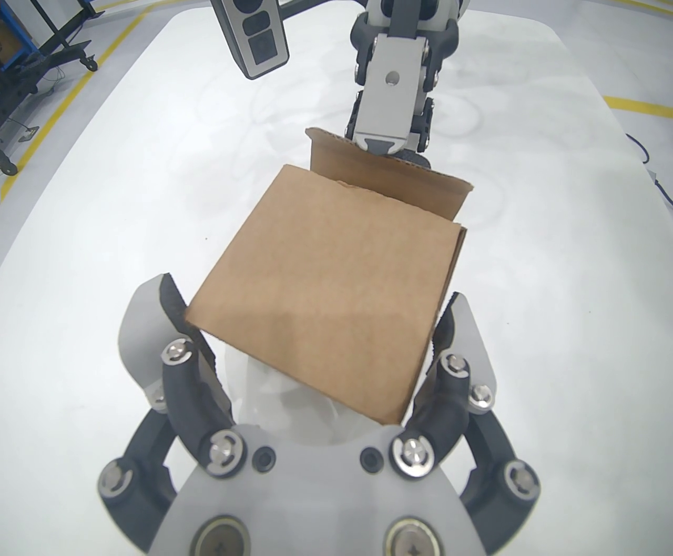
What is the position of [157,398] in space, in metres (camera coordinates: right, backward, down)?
(-0.052, -0.078, 0.037)

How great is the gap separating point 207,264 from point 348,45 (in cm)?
32.3

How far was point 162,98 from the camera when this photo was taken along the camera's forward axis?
0.275 meters

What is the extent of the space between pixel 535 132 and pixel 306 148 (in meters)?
0.226

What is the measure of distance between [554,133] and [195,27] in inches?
19.40

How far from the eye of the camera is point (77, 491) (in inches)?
5.20

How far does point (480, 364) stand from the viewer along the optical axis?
0.085 metres

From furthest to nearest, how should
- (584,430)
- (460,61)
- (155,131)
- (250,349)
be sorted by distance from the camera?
(460,61) > (155,131) > (584,430) > (250,349)

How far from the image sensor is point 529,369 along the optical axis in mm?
151

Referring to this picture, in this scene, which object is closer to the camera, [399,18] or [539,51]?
[399,18]

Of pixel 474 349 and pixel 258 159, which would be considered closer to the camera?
pixel 474 349

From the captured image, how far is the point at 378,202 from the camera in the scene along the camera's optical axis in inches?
4.37

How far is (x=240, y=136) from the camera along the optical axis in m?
0.242

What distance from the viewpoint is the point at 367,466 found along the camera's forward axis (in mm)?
58

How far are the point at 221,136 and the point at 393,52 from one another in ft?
0.668

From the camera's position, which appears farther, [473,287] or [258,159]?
[258,159]

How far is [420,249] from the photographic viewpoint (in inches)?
3.98

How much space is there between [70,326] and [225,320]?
0.171 m

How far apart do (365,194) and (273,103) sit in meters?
0.221

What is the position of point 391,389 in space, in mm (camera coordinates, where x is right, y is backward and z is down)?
(23, -83, 35)

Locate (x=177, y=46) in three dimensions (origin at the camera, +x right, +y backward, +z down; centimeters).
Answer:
(-20.0, -32.3, -32.8)

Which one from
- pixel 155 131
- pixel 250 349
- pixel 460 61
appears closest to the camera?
pixel 250 349

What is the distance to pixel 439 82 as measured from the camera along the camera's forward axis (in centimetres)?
26.4
